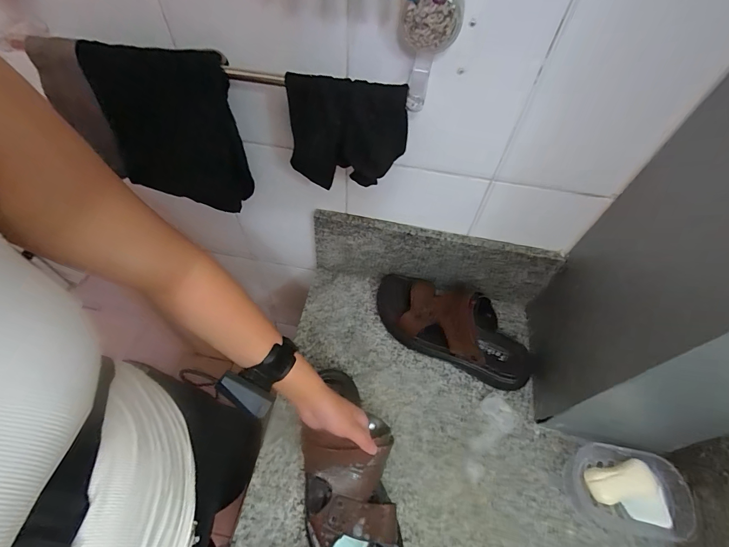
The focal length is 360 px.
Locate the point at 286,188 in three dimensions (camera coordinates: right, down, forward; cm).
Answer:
(-12.2, -13.3, 56.7)

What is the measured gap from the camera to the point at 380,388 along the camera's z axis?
1.932 feet

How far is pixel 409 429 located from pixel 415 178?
379 millimetres

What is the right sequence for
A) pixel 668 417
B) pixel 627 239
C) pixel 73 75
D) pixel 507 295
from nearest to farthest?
pixel 73 75, pixel 668 417, pixel 627 239, pixel 507 295

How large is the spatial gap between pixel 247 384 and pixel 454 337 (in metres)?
0.325

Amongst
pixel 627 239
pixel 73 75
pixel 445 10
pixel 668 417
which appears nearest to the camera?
pixel 445 10

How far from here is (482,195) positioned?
0.518 meters

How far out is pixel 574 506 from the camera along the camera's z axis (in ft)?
1.685

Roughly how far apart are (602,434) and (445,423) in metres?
0.227

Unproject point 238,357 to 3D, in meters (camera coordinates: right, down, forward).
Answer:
(-0.149, 0.099, 0.429)

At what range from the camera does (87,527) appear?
25.6 centimetres

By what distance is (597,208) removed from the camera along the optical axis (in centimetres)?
50.1

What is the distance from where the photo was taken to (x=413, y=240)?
59.3cm

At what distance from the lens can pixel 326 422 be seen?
0.475 meters

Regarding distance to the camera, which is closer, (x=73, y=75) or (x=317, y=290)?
(x=73, y=75)

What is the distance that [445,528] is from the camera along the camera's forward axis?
490 mm

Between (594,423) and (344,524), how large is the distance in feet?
1.231

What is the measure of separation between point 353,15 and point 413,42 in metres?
0.081

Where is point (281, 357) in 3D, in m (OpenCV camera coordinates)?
(-0.102, 0.103, 0.442)

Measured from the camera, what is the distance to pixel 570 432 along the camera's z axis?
55.3cm

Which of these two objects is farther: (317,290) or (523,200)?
(317,290)

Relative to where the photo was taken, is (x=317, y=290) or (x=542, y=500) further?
(x=317, y=290)
